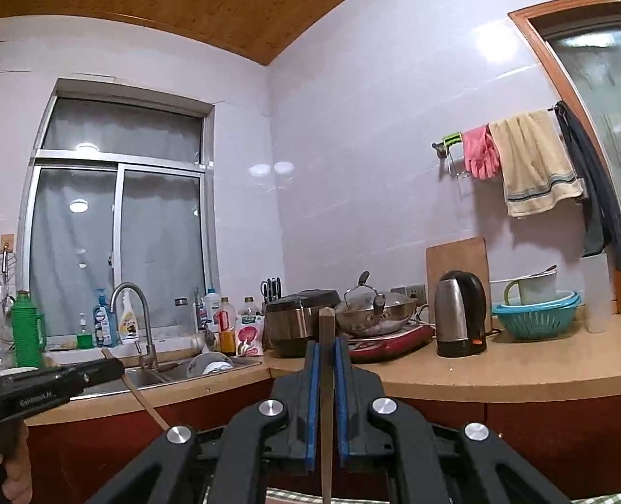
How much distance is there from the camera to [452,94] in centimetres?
106.4

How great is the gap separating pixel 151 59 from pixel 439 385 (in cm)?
227.3

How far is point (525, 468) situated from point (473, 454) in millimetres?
15

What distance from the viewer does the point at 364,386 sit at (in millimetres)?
88

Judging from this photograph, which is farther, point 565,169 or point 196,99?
point 196,99

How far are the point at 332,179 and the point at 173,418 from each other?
1338 mm

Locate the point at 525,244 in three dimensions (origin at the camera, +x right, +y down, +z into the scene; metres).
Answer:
(0.764, -0.042, 0.866)

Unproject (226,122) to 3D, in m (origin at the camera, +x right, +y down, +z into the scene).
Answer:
(-0.558, -0.861, 1.794)

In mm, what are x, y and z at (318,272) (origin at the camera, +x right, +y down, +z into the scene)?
(41, 111, 1641)

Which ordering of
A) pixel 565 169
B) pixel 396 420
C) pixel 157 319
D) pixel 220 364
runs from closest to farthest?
1. pixel 396 420
2. pixel 565 169
3. pixel 220 364
4. pixel 157 319

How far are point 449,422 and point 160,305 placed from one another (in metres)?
1.475

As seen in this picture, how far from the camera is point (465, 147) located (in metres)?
0.933

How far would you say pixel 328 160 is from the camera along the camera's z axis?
160.3 centimetres

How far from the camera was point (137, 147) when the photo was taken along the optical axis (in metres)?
1.566

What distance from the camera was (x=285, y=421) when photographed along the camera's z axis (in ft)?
0.241

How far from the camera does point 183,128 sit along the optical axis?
1796 mm

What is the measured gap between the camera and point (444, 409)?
52.8cm

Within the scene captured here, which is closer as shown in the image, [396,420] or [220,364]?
[396,420]

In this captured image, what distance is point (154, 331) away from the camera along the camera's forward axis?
1.355 m

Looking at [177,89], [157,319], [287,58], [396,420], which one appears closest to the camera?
[396,420]

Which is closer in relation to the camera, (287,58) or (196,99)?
(196,99)

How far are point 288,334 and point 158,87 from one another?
166.2 cm

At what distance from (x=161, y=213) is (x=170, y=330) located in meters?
0.687
